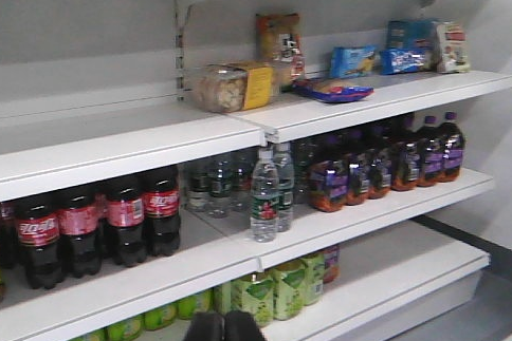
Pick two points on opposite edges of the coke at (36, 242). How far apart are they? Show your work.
Real size ≈ 6.9 cm
Edge pixels: (21, 245), (58, 238)
Size in pixels = √((58 - 21)² + (245 - 238)²) = 38 px
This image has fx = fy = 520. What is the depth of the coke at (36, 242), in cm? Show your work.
Distance from the camera = focal length × real size / size in pixels = 520 × 6.9 / 38 = 94.4 cm
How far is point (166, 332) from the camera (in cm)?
132.4
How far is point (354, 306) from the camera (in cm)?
142.7
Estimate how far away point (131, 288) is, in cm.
106.2
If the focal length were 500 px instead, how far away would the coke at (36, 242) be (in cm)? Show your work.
Distance from the camera = focal length × real size / size in pixels = 500 × 6.9 / 38 = 90.8 cm
